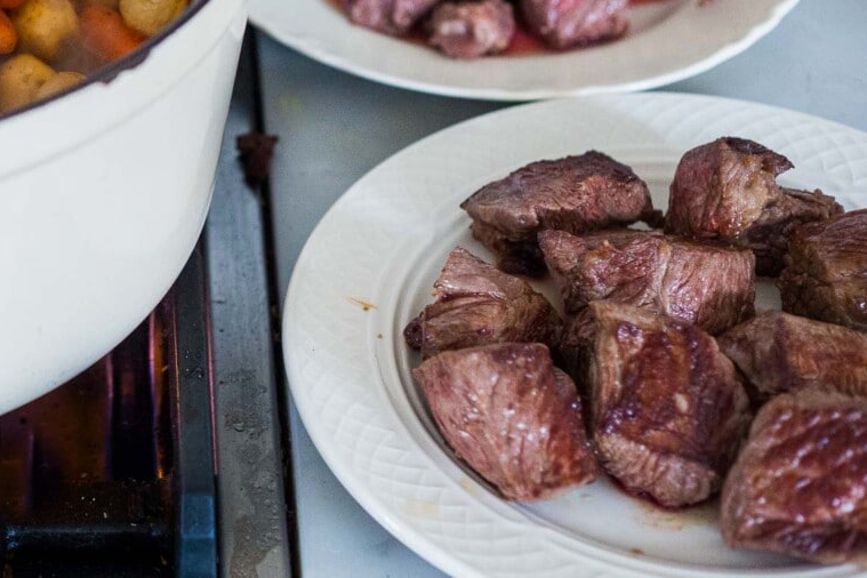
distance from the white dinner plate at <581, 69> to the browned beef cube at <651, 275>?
16.4 cm
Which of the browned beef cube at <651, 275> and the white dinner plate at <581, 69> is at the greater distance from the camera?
the white dinner plate
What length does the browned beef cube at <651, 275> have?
7.1 cm
